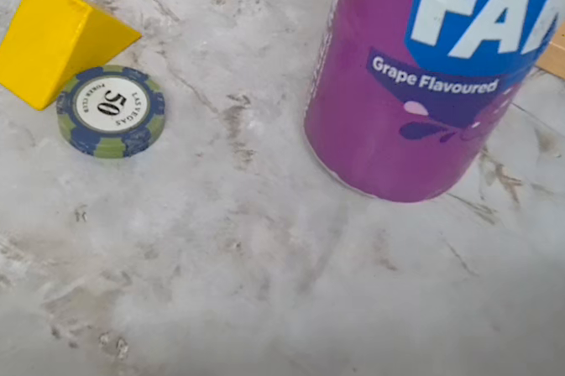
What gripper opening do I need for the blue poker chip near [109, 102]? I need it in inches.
1.5in.

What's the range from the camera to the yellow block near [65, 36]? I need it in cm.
21.0cm.

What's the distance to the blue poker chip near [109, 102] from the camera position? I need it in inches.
8.4in.

